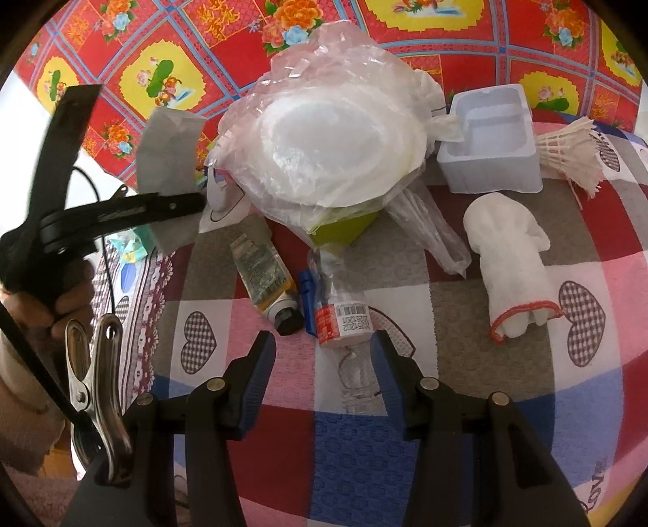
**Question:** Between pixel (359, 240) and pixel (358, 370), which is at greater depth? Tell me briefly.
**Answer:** I'd go with pixel (359, 240).

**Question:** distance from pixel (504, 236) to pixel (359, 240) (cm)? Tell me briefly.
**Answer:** Best guess: 9.7 centimetres.

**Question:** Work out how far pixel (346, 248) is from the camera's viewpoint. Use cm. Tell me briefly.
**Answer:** Close to 17.0 centimetres.

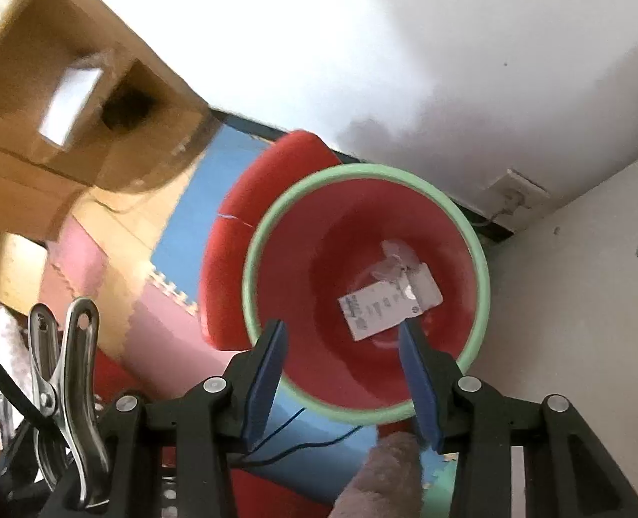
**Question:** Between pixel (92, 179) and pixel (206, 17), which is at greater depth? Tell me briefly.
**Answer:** I'd go with pixel (92, 179).

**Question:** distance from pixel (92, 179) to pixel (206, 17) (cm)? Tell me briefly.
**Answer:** Best guess: 91.6 centimetres.

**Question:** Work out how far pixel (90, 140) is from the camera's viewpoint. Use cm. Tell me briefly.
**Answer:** Close to 81.6 centimetres.

